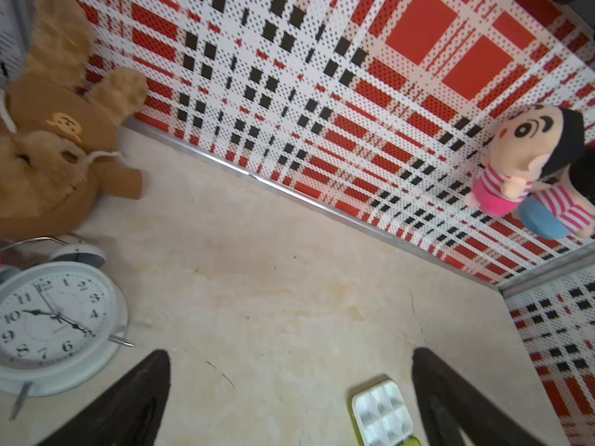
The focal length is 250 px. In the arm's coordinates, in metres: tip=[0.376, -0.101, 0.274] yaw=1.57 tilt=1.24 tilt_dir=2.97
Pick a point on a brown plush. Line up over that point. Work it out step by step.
Brown plush: at (25, 161)
Going straight down, the gripper lands at: (185, 425)
Gap right in the image: about -0.222 m
Gap up in the image: about 0.186 m
Image right, in the arm's axes = (cos(yaw), sin(yaw)) = (cos(1.57), sin(1.57)) = (0.001, 1.000)
Image up, in the arm's axes = (-sin(yaw), cos(yaw)) = (-1.000, 0.001)
Move = gap right * image right + gap up * image up = -0.222 * (0.001, 1.000) + 0.186 * (-1.000, 0.001) = (-0.186, -0.222) m
Goal = tip + move = (0.376, -0.101) + (-0.186, -0.222) = (0.190, -0.323) m
Length of the move = sqrt((-0.186)^2 + (-0.222)^2) = 0.290 m
Lined up before moving (within 0.02 m)? 0.290 >= 0.02, so no
